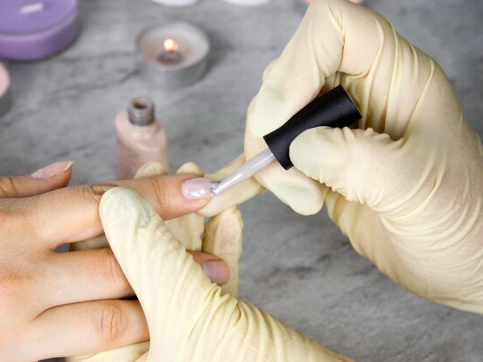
viewer distance to the nail polish bottle at (139, 138) - 0.49 m.
the candle holder at (173, 54) or pixel (443, 292) nearer camera - Pixel (443, 292).
pixel (249, 255) distance to camera - 0.49 m.
pixel (89, 223) depth value - 0.43 m.
